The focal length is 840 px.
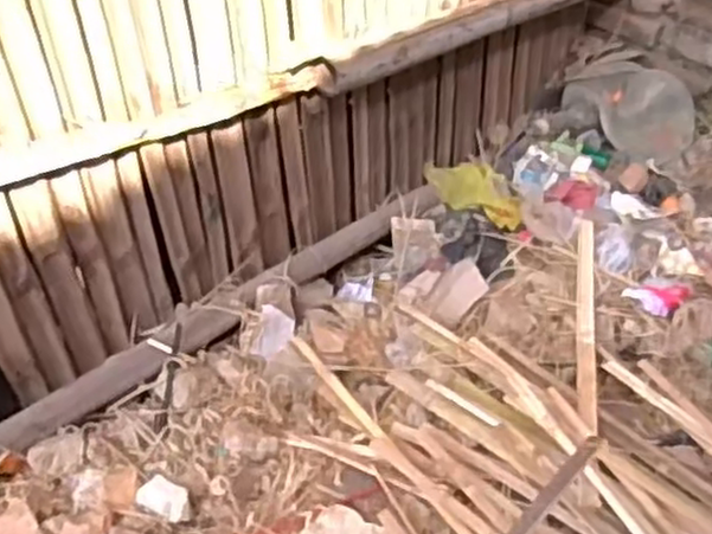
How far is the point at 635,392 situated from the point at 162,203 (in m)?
0.649

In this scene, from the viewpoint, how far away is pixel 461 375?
1.104 m

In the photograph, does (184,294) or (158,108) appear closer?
(158,108)

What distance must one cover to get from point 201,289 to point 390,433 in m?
0.326

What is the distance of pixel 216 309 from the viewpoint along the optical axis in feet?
3.741

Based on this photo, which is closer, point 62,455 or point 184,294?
point 62,455

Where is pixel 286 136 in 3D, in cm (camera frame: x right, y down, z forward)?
(-9.0, -18.0, 117.4)

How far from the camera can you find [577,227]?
4.333ft

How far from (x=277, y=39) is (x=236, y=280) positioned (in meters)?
0.331

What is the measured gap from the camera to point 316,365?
1.130m

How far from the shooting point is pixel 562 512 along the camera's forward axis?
918 millimetres

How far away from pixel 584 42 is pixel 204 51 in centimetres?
89.9

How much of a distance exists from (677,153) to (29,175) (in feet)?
3.569

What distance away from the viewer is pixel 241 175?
44.94 inches

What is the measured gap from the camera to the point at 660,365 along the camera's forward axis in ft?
3.671

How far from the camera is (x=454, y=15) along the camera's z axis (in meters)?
1.257

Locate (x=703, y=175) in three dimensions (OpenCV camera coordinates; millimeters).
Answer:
(615, -161, 1424)

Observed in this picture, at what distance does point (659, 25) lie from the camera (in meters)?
1.573

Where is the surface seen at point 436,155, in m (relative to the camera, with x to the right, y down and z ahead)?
(0.144, -0.192, 1.440)

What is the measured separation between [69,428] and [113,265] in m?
0.193
